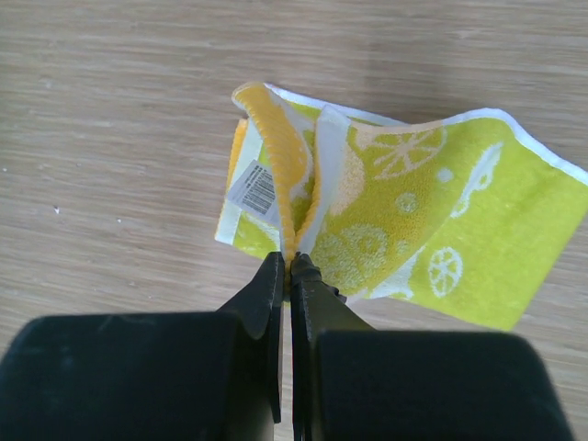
Figure out whether the surface at 176,370 or the surface at 544,164 is nearer the camera. Reply in plain English. Answer: The surface at 176,370 sits closer.
Which one is closer up, the surface at 565,250 or the surface at 46,81? Reply in plain English. Answer: The surface at 565,250 is nearer.
Say the depth of the surface at 70,136. Reply in plain English. Answer: The camera is 31.6cm from the surface at 70,136.
Range to the surface at 373,220? Reply in plain English. Answer: 25.5cm or so.
What is the distance between the camera and the surface at 562,85? Reply in plain English. Answer: It's roughly 23.7cm from the lens.
How far is the surface at 176,370 away from the surface at 544,164? Reply in plain English. Answer: Close to 28.4cm.
distance the surface at 565,250 and the surface at 70,136
Reply in plain English. Answer: Roughly 41.2cm.
What's the spatial distance between the surface at 373,220 and the surface at 46,81? Reply in plain English. Answer: approx 30.2cm
